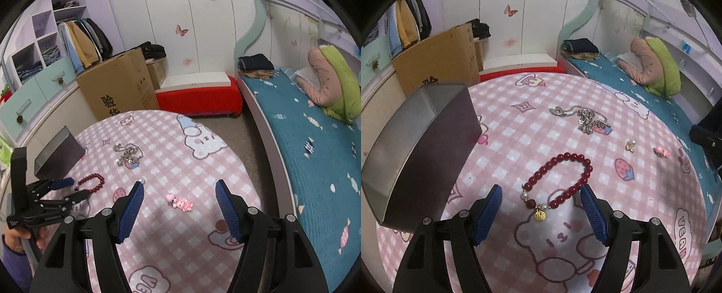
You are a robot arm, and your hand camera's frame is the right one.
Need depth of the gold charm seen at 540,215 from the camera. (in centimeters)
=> The estimated depth of the gold charm seen at 540,215 from the camera is 11.2 cm.
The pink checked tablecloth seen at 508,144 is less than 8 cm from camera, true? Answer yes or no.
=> No.
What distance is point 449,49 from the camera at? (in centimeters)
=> The z-distance from the camera to point 449,49 is 40.5 cm.
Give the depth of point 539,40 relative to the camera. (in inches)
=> Point 539,40 lies at roughly 41.7 in from the camera.
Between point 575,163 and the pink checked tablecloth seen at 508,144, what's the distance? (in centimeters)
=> As the crow flies, point 575,163 to the pink checked tablecloth seen at 508,144 is 7.6 cm.
